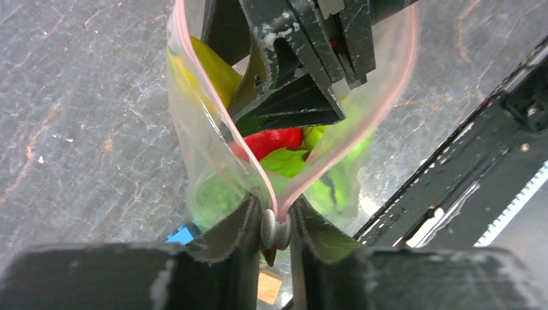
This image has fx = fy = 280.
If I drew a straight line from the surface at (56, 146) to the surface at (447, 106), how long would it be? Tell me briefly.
Looks like 0.580 metres.
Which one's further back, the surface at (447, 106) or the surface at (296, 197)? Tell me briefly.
I'd go with the surface at (447, 106).
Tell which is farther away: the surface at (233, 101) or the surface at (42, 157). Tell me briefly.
It's the surface at (42, 157).
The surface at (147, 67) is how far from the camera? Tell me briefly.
About 0.426 metres.
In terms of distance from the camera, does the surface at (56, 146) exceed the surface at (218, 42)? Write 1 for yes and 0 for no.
1
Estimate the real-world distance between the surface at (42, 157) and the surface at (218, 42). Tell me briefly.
The distance is about 0.385 metres.
